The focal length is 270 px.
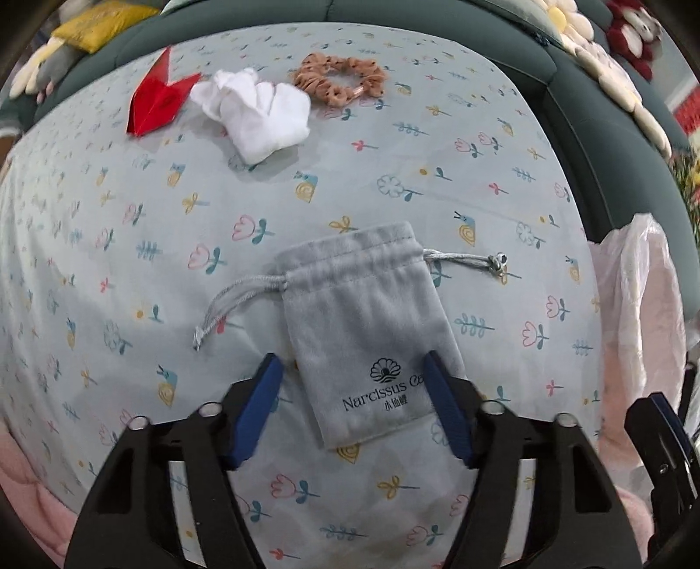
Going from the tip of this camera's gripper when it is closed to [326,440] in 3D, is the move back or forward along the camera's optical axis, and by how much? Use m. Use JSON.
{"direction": "back", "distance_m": 0.019}

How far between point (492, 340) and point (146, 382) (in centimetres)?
19.2

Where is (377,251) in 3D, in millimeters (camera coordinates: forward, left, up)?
(127, -13, 16)

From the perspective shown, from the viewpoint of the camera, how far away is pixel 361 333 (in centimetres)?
12.5

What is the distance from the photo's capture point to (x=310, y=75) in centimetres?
15.9

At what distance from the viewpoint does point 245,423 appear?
0.072 meters

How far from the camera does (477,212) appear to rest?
152 millimetres

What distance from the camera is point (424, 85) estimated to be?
0.189 metres

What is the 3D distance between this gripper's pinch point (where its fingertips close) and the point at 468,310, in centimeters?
6.7

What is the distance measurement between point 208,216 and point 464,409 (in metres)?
0.159

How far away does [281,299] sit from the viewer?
0.128 meters

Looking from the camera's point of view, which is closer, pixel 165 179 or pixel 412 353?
pixel 412 353

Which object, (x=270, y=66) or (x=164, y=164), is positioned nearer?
(x=164, y=164)

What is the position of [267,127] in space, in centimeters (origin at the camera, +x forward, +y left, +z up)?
(13.3, 4.9, 9.2)

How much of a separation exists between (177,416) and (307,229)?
0.406 feet

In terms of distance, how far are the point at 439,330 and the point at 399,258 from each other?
40 millimetres

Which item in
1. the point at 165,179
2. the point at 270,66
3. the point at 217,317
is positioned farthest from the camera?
the point at 270,66

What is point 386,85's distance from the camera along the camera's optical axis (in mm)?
184

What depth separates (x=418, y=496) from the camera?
0.346ft

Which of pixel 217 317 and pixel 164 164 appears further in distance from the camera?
pixel 164 164

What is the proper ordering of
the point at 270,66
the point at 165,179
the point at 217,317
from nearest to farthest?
the point at 217,317, the point at 165,179, the point at 270,66

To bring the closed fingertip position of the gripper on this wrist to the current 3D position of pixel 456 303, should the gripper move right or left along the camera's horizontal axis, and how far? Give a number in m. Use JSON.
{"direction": "right", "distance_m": 0.057}

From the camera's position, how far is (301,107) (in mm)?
142

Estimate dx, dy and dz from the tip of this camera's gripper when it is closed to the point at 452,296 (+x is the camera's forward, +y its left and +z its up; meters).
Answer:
(0.006, -0.054, 0.029)

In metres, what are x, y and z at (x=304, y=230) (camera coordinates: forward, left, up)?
(0.140, 0.025, 0.029)

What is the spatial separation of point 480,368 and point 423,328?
41 millimetres

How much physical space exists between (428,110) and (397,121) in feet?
0.112
